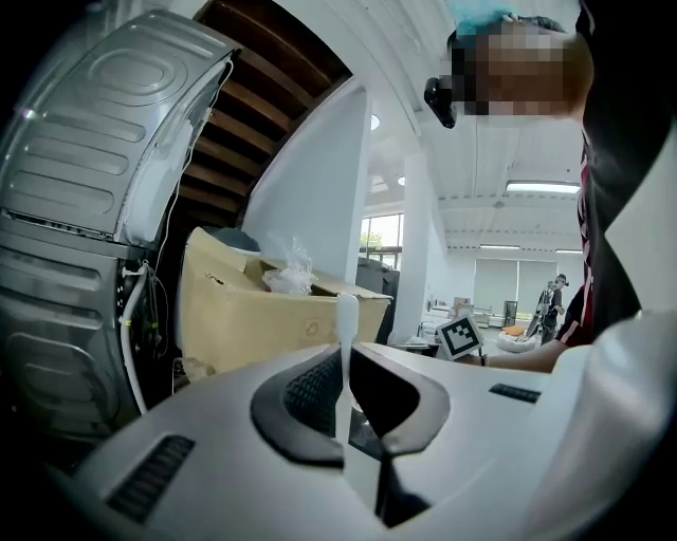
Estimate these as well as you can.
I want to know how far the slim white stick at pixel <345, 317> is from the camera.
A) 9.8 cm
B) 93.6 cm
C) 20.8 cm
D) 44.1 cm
A
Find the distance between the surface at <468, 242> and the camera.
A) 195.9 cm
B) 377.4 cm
B
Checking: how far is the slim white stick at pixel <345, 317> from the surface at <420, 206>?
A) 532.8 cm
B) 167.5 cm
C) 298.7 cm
B
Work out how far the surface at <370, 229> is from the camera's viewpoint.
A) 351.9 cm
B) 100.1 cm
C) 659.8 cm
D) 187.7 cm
A
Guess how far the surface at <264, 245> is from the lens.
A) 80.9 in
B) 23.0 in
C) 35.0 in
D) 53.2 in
D
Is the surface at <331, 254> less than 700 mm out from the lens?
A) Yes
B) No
B
